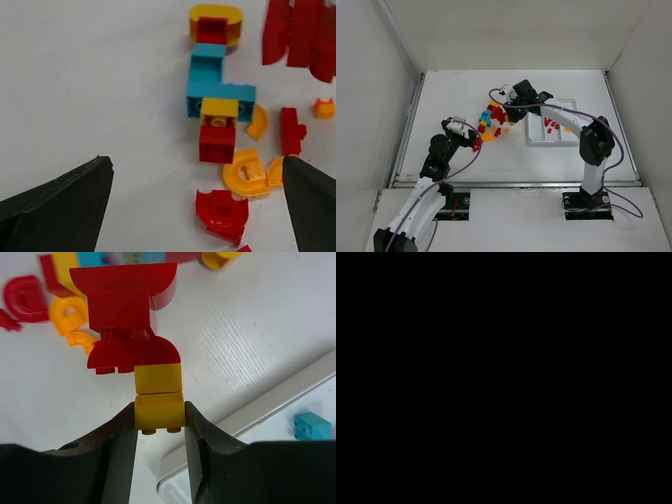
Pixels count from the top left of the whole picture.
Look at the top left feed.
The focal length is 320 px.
end effector to the teal L-shaped brick at pixel (209, 88) axial (m): 0.13
